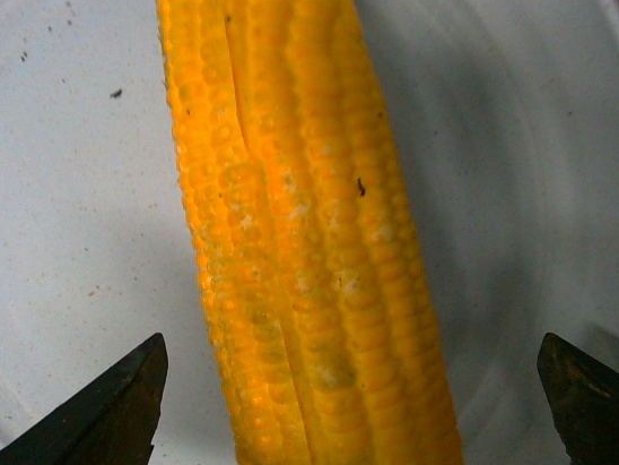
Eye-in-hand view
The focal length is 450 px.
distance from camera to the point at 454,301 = 125 mm
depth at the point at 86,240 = 133 mm
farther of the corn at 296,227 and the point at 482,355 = The point at 482,355
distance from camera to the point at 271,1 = 83 mm
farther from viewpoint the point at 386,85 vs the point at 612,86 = The point at 386,85
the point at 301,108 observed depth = 82 mm
